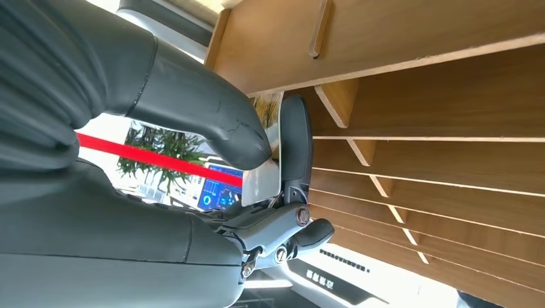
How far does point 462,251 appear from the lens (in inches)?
6.85

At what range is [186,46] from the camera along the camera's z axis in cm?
20.1

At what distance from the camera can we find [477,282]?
18.2cm

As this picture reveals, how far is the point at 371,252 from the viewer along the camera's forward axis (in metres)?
0.239

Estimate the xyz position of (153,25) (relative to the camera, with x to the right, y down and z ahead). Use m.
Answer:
(-0.082, -0.092, 0.192)

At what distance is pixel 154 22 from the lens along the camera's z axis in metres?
0.190

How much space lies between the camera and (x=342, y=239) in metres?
0.257

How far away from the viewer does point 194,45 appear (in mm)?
202

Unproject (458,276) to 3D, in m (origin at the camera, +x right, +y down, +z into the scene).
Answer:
(0.130, 0.083, 0.191)

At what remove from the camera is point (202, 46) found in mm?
203
